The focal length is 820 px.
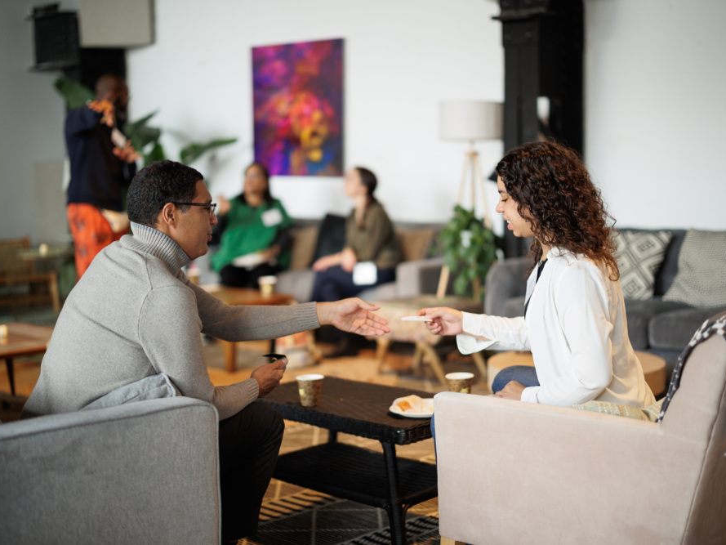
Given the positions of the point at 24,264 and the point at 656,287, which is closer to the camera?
the point at 656,287

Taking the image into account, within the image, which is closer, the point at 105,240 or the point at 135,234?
the point at 135,234

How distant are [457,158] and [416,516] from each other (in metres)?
3.63

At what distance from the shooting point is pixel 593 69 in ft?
17.6

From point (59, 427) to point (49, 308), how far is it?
6896 mm

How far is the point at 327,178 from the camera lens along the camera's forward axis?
22.4 ft

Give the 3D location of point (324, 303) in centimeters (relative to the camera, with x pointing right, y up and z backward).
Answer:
(-12, -10, -262)

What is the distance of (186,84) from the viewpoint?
7.78 meters

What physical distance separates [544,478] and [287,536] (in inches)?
42.0

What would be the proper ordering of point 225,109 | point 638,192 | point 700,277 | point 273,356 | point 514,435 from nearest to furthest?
point 514,435, point 273,356, point 700,277, point 638,192, point 225,109

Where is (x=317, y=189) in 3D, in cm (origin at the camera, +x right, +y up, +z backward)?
(-39, 71, -692)

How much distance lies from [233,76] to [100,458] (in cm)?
609

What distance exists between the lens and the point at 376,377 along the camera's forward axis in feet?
16.2

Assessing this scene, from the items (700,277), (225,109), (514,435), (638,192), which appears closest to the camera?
(514,435)

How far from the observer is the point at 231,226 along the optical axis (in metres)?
6.34

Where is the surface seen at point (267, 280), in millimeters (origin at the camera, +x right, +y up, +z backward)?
(-622, -53, -5293)

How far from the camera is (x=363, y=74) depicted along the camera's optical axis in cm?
649

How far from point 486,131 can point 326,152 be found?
193 cm

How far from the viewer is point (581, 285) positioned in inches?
77.5

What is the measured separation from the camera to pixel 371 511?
291 cm

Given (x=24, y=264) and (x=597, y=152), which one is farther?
(x=24, y=264)

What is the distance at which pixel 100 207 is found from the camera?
5.43 m

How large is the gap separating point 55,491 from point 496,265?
137 inches
